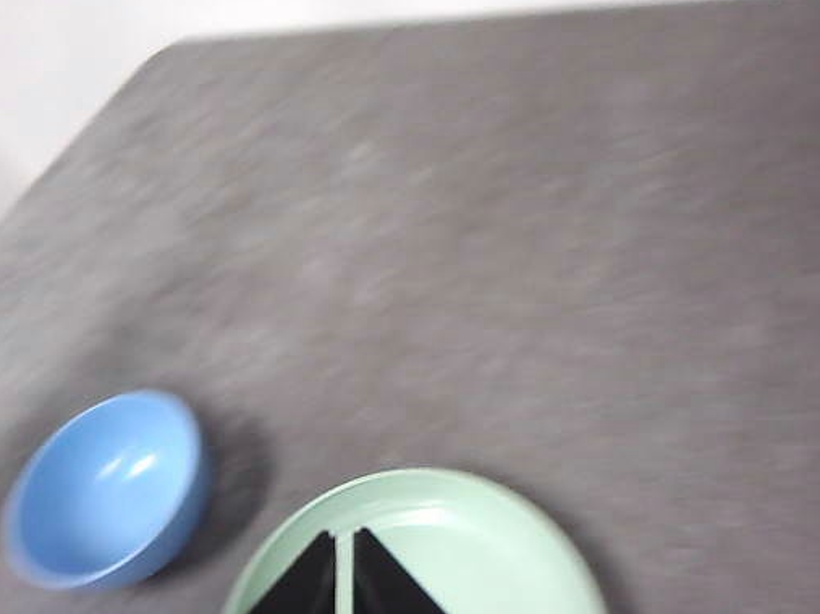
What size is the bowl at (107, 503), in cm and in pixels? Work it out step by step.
Actual size ≈ 13.6 cm
Opposite edges: (10, 493), (209, 486)
Size in pixels = √((209 − 10)² + (493 − 486)²) = 199 px
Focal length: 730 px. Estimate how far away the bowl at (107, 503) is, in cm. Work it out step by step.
Distance from the camera = focal length × actual size / size in pixels = 730 × 13.6 / 199 = 49.9 cm
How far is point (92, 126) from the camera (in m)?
0.900
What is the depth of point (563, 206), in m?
0.521
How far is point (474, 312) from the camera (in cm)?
49.5
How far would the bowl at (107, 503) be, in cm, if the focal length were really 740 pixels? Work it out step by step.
Distance from the camera = focal length × actual size / size in pixels = 740 × 13.6 / 199 = 50.6 cm
